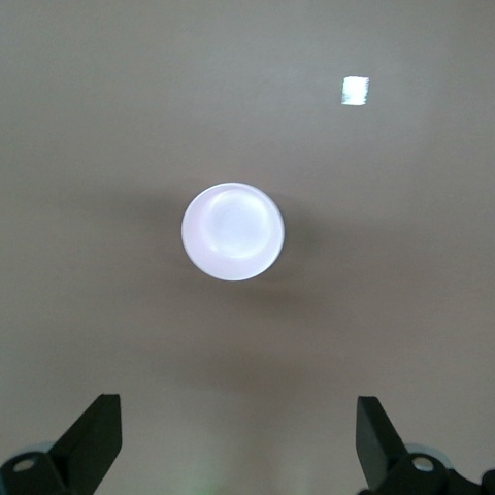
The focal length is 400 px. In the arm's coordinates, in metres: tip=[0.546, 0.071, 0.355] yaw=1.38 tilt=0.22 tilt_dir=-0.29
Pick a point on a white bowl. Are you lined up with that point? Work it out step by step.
White bowl: at (232, 232)
Spot straight below the gripper: (263, 212)
Gap right in the image ≈ -0.041 m
Gap up in the image ≈ -0.025 m
Image right, in the arm's axes = (cos(yaw), sin(yaw)) = (cos(1.38), sin(1.38)) = (0.190, 0.982)
Image up, in the arm's axes = (-sin(yaw), cos(yaw)) = (-0.982, 0.190)
Move = gap right · image right + gap up · image up = -0.041 · (0.190, 0.982) + (-0.025) · (-0.982, 0.190) = (0.017, -0.045) m
Goal = tip + move = (0.546, 0.071) + (0.017, -0.045) = (0.563, 0.026) m
Length of the move = √(0.017² + (-0.045)²) = 0.048 m
Lined up (within 0.02 m)? 0.048 ≥ 0.02, so no
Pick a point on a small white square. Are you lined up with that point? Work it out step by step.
Small white square: at (356, 87)
Spot straight below the gripper: (263, 212)
Gap right in the image ≈ 0.114 m
Gap up in the image ≈ 0.148 m
Image right, in the arm's axes = (cos(yaw), sin(yaw)) = (cos(1.38), sin(1.38)) = (0.190, 0.982)
Image up, in the arm's axes = (-sin(yaw), cos(yaw)) = (-0.982, 0.190)
Move = gap right · image right + gap up · image up = 0.114 · (0.190, 0.982) + 0.148 · (-0.982, 0.190) = (-0.124, 0.140) m
Goal = tip + move = (0.546, 0.071) + (-0.124, 0.140) = (0.422, 0.211) m
Length of the move = √((-0.124)² + 0.140²) = 0.187 m
Lined up (within 0.02 m)? 0.187 ≥ 0.02, so no
